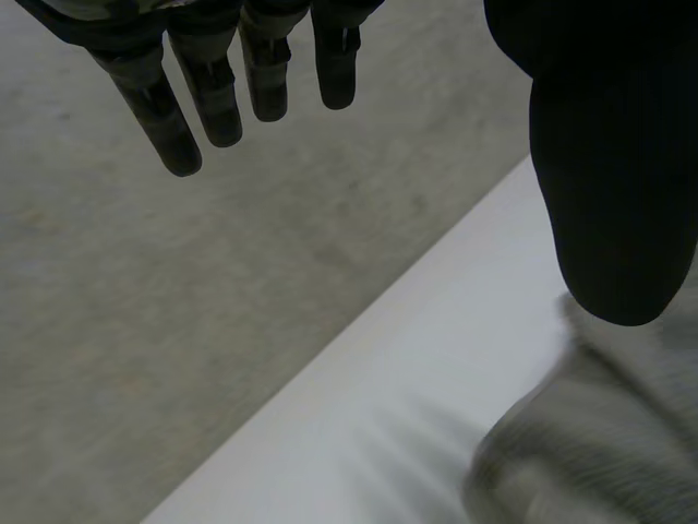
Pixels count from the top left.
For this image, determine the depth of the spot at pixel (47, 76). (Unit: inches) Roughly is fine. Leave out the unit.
22

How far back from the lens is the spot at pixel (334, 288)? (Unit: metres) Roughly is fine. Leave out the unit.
0.69

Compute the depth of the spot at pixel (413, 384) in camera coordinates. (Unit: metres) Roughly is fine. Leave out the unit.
0.40

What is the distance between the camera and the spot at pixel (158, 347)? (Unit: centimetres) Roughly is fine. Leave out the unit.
61

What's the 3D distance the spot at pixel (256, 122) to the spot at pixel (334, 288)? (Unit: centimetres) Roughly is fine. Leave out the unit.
29

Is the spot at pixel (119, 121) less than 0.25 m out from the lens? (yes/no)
no

